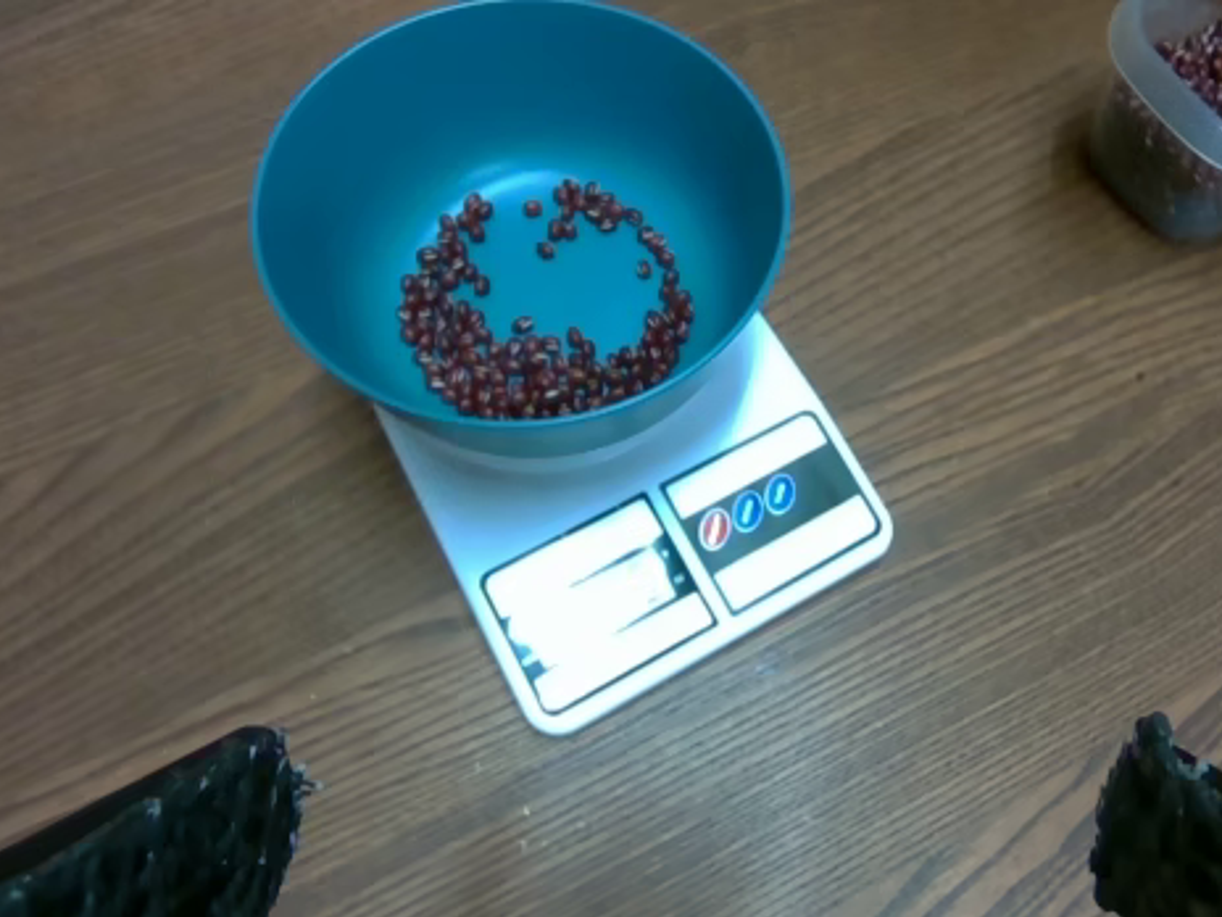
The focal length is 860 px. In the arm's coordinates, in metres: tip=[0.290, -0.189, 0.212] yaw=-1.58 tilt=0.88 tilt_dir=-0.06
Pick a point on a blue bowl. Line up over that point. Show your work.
Blue bowl: pixel (504, 96)
Where the gripper would land: (667, 830)
Error right in the image ≈ -0.071 m
Error up in the image ≈ 0.254 m
Image right, in the arm's axes = (cos(yaw), sin(yaw)) = (cos(-1.58), sin(-1.58)) = (-0.009, -1.000)
Image up, in the arm's axes = (-sin(yaw), cos(yaw)) = (1.000, -0.009)
Move = error right * image right + error up * image up = -0.071 * (-0.009, -1.000) + 0.254 * (1.000, -0.009) = (0.255, 0.069) m
Target = tip + move = (0.290, -0.189) + (0.255, 0.069) = (0.545, -0.120) m
Distance to move = sqrt(0.255^2 + 0.069^2) = 0.264 m
Lined up already (within 0.02 m)? 0.264 >= 0.02, so no
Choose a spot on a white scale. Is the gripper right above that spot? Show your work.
White scale: pixel (638, 549)
Where the gripper would land: (667, 830)
Error right in the image ≈ -0.014 m
Error up in the image ≈ 0.094 m
Image right, in the arm's axes = (cos(yaw), sin(yaw)) = (cos(-1.58), sin(-1.58)) = (-0.009, -1.000)
Image up, in the arm's axes = (-sin(yaw), cos(yaw)) = (1.000, -0.009)
Move = error right * image right + error up * image up = -0.014 * (-0.009, -1.000) + 0.094 * (1.000, -0.009) = (0.094, 0.013) m
Target = tip + move = (0.290, -0.189) + (0.094, 0.013) = (0.384, -0.176) m
Distance to move = sqrt(0.094^2 + 0.013^2) = 0.095 m
Lined up (within 0.02 m)? 0.095 >= 0.02, so no
